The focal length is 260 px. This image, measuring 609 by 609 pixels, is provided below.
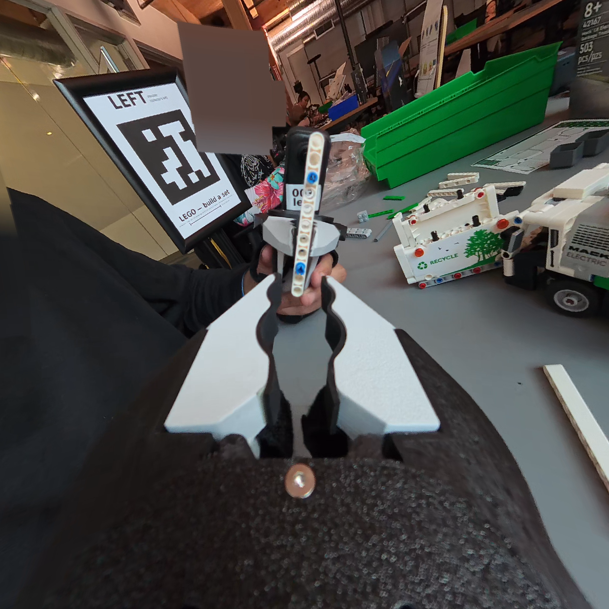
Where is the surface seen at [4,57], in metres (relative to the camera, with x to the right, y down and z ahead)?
(-2.558, -2.103, 2.179)

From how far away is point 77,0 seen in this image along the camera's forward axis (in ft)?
7.783

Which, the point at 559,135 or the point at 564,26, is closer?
the point at 559,135

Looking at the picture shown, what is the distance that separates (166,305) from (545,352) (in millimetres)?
472

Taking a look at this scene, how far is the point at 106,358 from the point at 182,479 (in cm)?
28.9

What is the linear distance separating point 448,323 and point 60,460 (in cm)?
34.0

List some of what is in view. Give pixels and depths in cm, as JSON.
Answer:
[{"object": "green bin", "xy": [461, 115], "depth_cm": 43.3}]

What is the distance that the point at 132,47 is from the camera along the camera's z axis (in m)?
2.887

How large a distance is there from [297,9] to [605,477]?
7.428 meters

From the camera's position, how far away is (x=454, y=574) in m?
0.039

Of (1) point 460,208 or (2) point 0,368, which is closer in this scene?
(2) point 0,368

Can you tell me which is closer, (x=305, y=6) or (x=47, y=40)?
(x=47, y=40)

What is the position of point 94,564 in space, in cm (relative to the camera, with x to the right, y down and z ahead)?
(-3.3, 4.0, 4.0)

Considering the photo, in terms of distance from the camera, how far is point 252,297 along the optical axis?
0.369ft

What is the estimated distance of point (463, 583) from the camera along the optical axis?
0.038 meters

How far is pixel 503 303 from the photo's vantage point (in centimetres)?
21.3

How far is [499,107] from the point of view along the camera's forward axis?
1.396ft

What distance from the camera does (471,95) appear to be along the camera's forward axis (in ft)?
1.358
